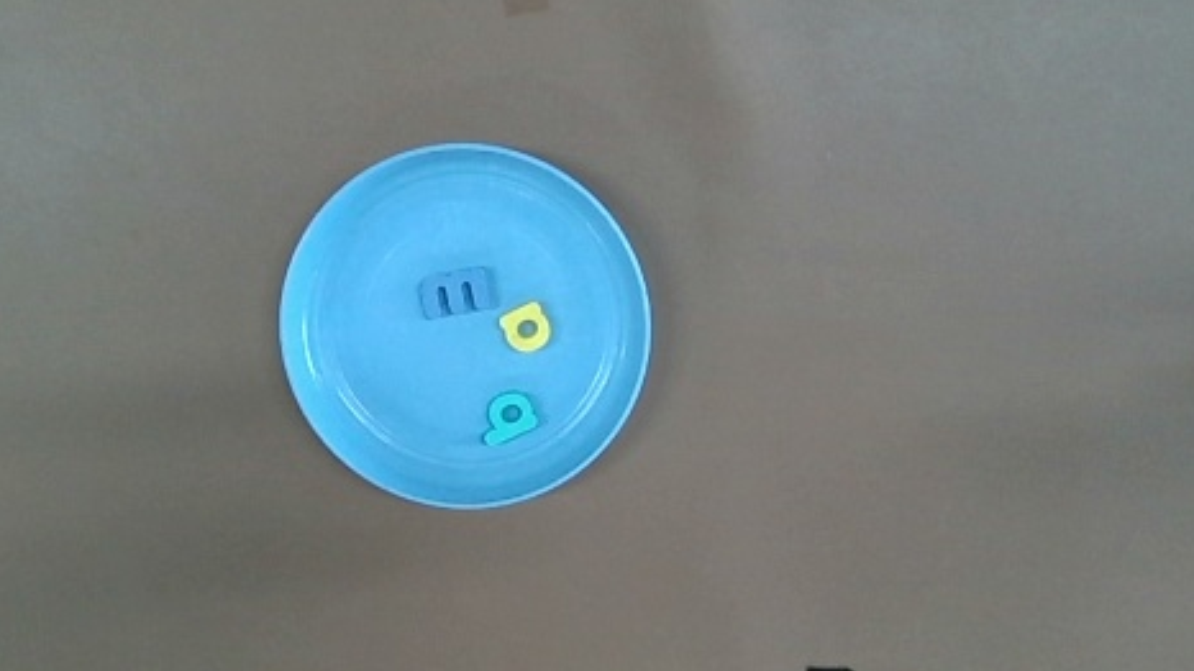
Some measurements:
Quick check: width of the blue plate?

around 19.8 centimetres

